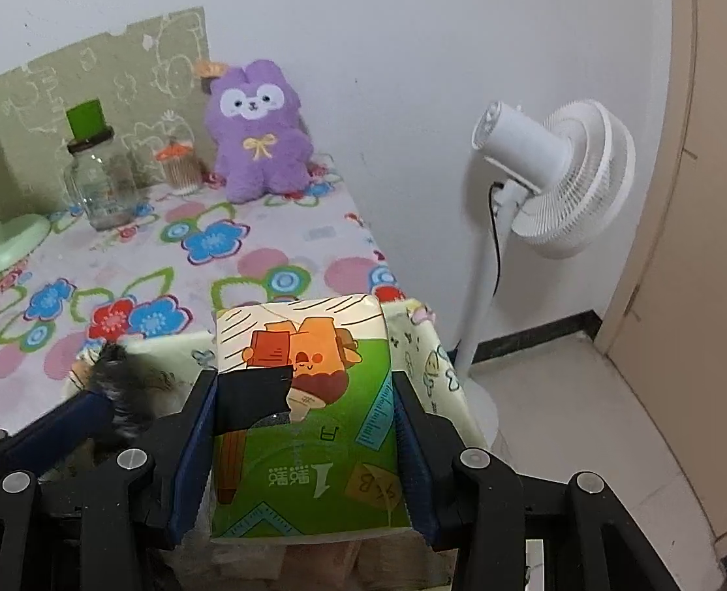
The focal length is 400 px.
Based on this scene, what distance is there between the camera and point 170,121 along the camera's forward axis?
55.1cm

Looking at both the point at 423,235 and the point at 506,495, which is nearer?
the point at 506,495

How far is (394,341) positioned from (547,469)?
0.970m

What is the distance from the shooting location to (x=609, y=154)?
0.482 meters

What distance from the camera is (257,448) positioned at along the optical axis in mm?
93

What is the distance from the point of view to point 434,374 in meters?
0.183

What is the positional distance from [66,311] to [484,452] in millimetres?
442

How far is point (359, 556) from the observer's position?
177 millimetres

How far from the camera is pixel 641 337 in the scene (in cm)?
103.4

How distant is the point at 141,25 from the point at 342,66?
1.087 feet

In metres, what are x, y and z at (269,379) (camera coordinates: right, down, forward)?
(-0.025, 0.023, 0.105)

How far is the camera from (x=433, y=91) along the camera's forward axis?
2.109 ft

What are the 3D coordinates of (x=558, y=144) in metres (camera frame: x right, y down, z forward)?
(0.322, -0.234, 0.561)

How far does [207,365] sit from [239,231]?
0.963ft

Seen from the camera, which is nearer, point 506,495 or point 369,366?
point 506,495

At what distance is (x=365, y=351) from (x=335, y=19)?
61.0cm

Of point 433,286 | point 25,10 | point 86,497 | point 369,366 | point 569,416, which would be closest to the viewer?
point 86,497

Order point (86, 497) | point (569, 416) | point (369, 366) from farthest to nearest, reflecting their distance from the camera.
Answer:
point (569, 416) > point (369, 366) > point (86, 497)

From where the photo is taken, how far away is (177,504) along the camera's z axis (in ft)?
0.213

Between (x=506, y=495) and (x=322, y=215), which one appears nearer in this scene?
(x=506, y=495)

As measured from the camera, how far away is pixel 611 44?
2.107 ft

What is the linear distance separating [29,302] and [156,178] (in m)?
0.320

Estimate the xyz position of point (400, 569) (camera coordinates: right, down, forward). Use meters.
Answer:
(0.024, 0.140, 0.172)
